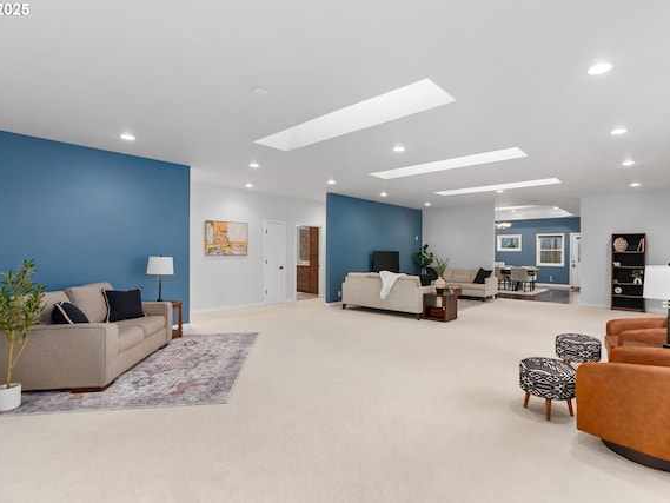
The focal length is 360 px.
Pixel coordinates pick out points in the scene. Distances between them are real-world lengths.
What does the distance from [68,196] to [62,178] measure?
229 millimetres

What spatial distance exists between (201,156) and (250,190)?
296cm

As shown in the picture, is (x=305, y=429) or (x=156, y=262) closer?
(x=305, y=429)

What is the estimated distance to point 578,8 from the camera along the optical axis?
1941mm

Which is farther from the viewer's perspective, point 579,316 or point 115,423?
point 579,316

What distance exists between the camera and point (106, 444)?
2.51 meters

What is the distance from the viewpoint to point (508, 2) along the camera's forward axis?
192 centimetres

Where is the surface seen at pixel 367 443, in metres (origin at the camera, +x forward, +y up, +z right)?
(2.44, -1.31, 0.23)

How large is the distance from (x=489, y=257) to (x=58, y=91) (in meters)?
10.1

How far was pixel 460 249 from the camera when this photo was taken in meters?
10.9

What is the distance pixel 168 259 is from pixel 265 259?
3458 mm

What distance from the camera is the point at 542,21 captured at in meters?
2.07

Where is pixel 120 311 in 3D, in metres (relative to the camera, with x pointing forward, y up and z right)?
(4.59, -0.75, -2.65)

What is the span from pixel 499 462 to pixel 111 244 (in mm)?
5356

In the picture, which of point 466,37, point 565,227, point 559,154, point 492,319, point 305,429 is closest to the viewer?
point 466,37

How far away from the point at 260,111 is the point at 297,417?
2.86m

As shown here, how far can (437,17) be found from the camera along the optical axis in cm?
207

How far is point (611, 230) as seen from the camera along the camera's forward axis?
321 inches

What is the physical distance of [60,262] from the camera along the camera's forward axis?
4800 millimetres

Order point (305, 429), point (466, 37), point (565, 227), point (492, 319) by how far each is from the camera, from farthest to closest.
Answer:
point (565, 227), point (492, 319), point (305, 429), point (466, 37)

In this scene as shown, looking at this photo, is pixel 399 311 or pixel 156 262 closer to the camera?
pixel 156 262

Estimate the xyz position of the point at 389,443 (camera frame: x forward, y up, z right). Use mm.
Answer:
(2436, -1311, 373)

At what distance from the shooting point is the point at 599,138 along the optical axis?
420 centimetres
